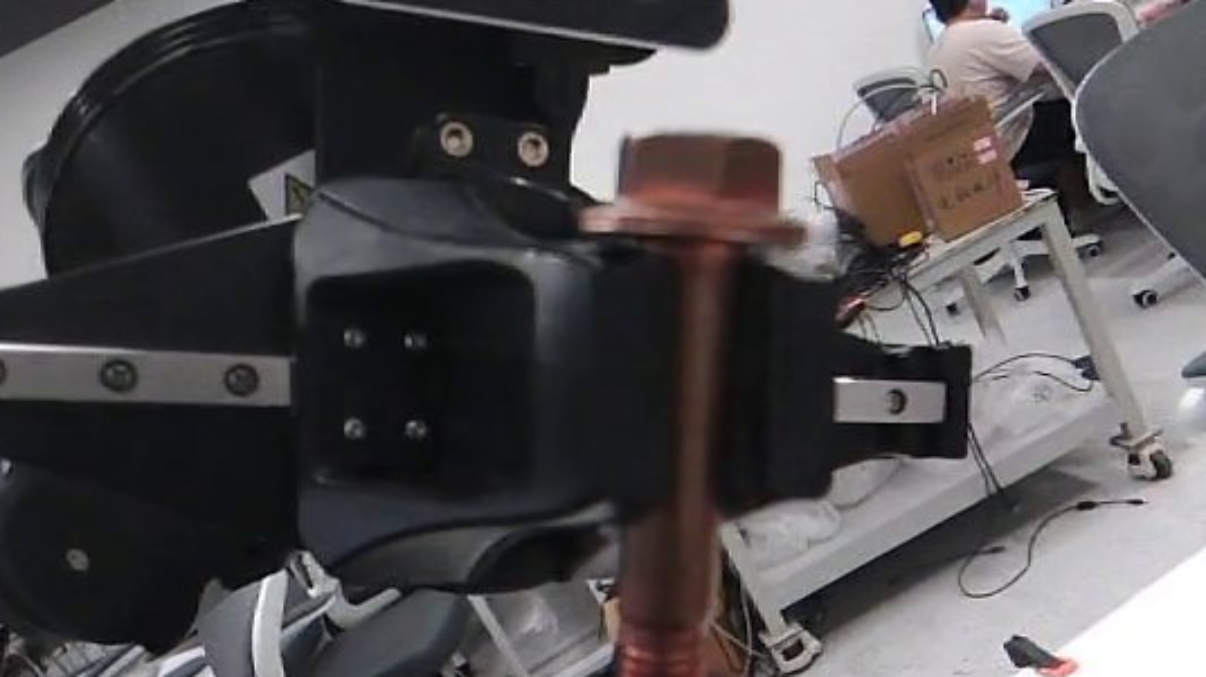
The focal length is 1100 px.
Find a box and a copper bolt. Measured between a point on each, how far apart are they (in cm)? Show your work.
Box: pixel (959, 169), depth ~ 288.4 cm
Copper bolt: pixel (700, 194), depth ~ 9.5 cm
Gap across the image ~ 115.4 cm
Depth gap = 288.4 - 9.5 = 278.9 cm
Total distance = sqrt(gap across the image**2 + depth gap**2) = sqrt(115.4**2 + 278.9**2) = 301.8 cm
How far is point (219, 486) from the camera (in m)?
0.16
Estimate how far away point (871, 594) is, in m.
2.80
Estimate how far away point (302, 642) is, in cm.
304.3
